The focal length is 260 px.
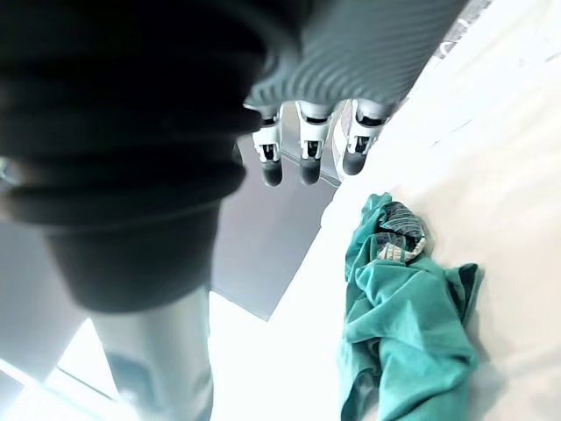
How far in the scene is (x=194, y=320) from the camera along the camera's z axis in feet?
0.24

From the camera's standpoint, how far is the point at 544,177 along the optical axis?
0.23m

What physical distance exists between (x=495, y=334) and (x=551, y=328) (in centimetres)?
3.7

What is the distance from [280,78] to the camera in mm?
82

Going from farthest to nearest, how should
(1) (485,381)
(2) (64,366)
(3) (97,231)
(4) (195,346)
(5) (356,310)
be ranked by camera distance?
(2) (64,366) → (5) (356,310) → (1) (485,381) → (4) (195,346) → (3) (97,231)

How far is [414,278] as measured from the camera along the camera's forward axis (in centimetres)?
22.6

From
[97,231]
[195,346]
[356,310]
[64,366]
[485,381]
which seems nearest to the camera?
[97,231]

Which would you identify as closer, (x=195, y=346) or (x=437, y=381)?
(x=195, y=346)

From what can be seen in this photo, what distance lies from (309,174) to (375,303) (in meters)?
0.17

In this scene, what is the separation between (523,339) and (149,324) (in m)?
0.24

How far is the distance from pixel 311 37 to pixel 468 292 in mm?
255

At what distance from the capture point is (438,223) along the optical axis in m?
0.34

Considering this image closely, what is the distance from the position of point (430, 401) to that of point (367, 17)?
0.23 m

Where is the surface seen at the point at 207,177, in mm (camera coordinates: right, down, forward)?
(-15, -10, 61)

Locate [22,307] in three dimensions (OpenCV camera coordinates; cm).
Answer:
(-119.4, 41.3, 124.0)

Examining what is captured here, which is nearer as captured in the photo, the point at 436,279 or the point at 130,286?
the point at 130,286

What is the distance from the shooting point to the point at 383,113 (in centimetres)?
11.3

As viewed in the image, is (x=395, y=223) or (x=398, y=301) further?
(x=395, y=223)

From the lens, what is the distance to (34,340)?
4.095ft

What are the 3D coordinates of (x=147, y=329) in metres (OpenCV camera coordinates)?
(-0.032, 0.028, 0.067)

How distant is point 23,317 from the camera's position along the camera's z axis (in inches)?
48.83

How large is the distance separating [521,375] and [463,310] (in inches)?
2.42

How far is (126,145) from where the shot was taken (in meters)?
0.05
